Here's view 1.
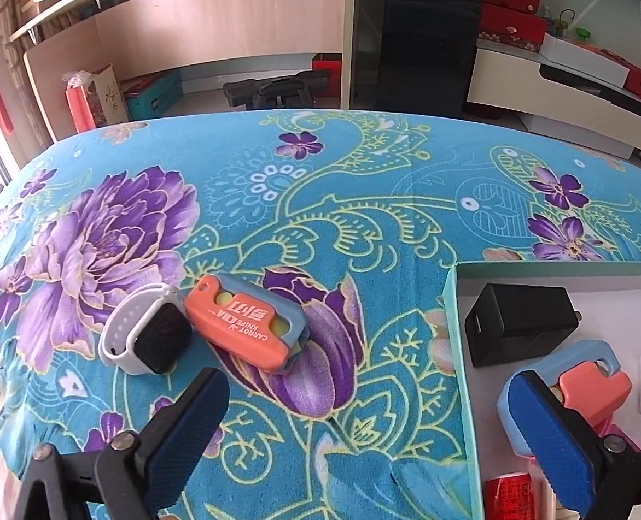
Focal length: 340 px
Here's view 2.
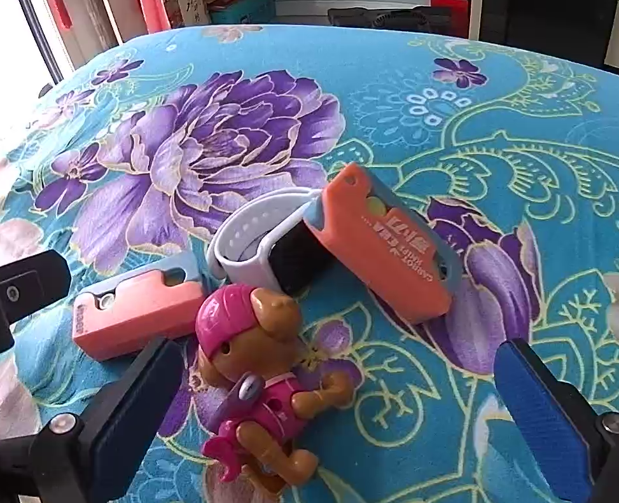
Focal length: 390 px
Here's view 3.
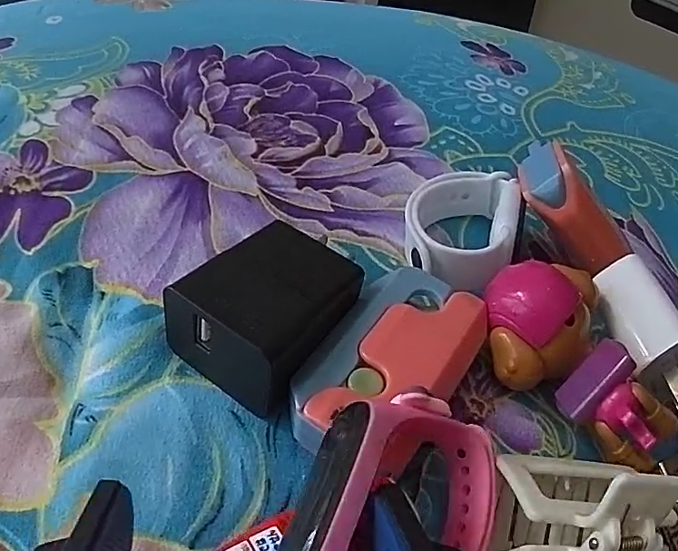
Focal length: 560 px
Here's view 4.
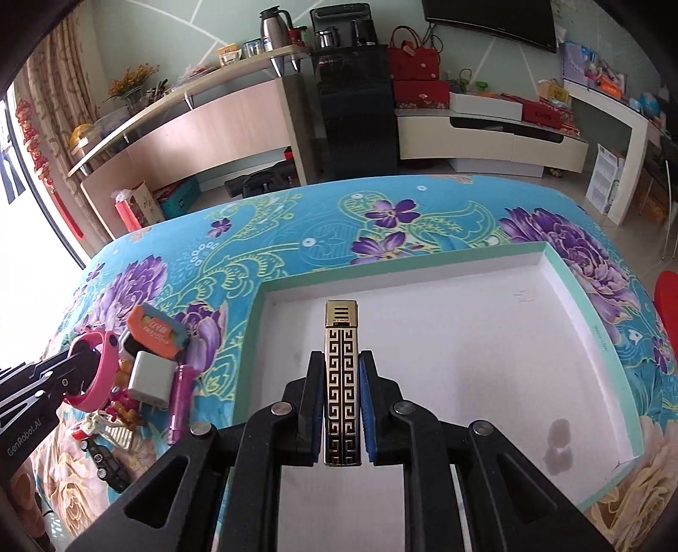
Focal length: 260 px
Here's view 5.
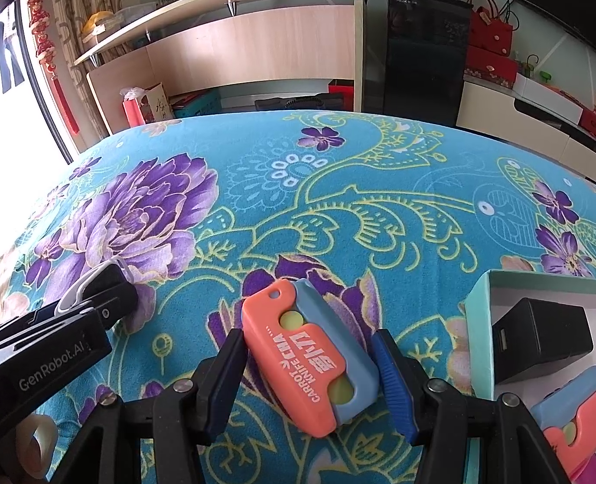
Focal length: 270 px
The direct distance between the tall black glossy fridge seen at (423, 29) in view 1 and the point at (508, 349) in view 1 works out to 44.5 in.
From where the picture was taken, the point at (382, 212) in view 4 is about 12.2 in away.
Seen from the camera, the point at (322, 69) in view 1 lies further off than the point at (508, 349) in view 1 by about 42.6 in.
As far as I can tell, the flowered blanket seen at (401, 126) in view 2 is 9.3 in from the camera.
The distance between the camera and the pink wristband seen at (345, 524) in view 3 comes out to 4.1 in.
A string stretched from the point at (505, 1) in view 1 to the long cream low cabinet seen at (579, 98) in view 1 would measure 19.4 in.
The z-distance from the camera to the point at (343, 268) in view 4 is 8.7 in.
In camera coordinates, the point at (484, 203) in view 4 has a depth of 11.5 in.
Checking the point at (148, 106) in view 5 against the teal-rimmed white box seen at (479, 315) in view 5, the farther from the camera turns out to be the point at (148, 106) in view 5.
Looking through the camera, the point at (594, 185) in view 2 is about 7.4 in away.
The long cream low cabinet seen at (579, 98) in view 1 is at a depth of 36.3 in.
